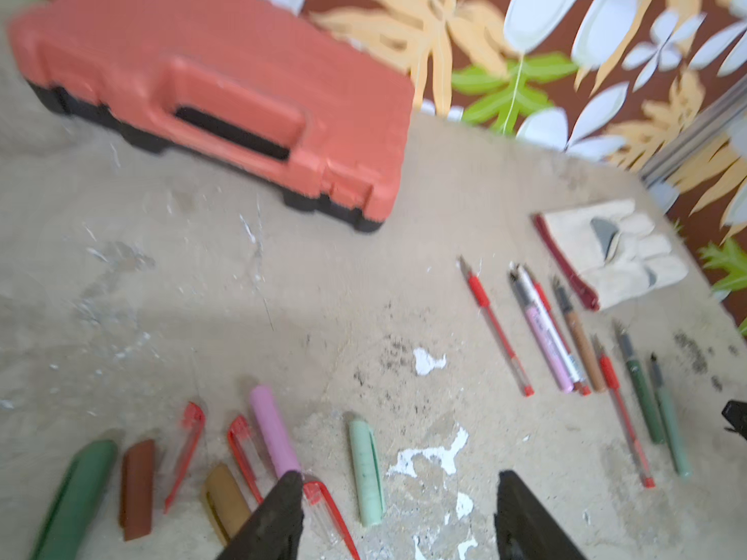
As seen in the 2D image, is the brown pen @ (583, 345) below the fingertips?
No.

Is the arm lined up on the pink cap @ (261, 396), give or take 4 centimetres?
No

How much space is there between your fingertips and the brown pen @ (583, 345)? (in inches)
Around 12.5 inches to the brown pen @ (583, 345).

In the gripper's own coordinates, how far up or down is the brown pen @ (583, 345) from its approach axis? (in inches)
Move 4.3 inches down.

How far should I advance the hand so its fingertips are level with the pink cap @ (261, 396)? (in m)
The pink cap @ (261, 396): 0.098 metres.

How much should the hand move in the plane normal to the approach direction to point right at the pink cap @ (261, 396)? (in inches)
It's 3.2 inches left and 2.1 inches down.

